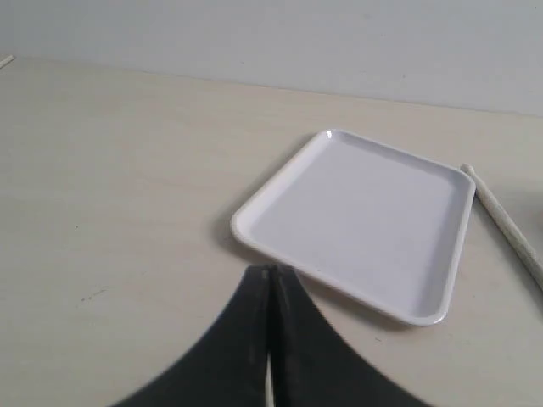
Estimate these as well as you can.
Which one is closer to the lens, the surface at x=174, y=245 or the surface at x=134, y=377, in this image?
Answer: surface at x=134, y=377
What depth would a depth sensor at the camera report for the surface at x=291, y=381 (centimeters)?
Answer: 6.5
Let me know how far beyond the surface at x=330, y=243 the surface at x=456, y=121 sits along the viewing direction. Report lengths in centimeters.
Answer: 24.9
